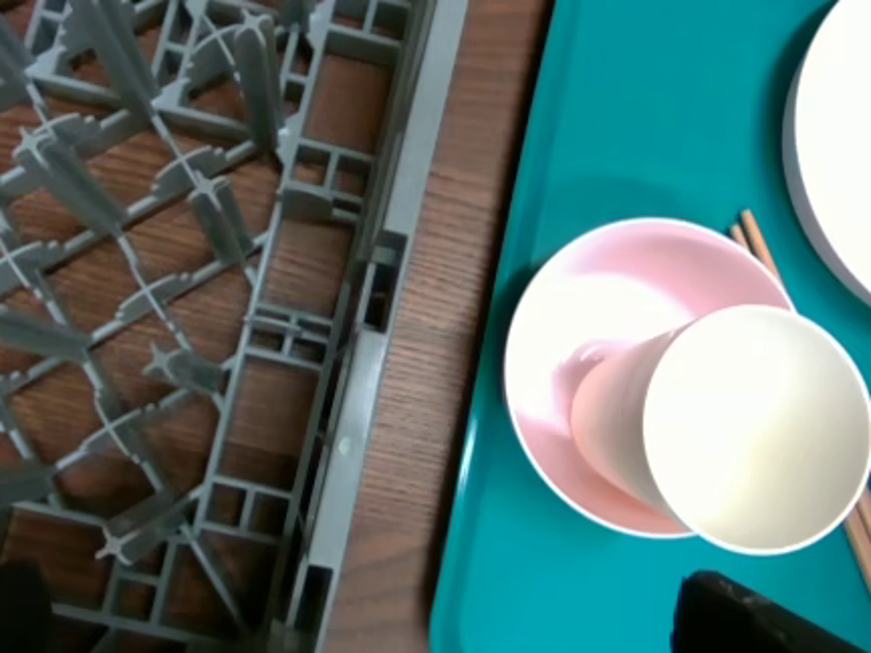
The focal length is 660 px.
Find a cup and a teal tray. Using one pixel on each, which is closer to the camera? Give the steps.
Cup: pixel (722, 412), depth: about 21.4 cm
Teal tray: pixel (652, 142), depth: about 30.1 cm
Depths: 21.4 < 30.1
Closer: cup
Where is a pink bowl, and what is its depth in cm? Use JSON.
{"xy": [648, 273], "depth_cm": 27.2}
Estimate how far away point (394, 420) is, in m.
0.285
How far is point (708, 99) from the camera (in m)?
0.305
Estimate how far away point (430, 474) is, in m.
0.284
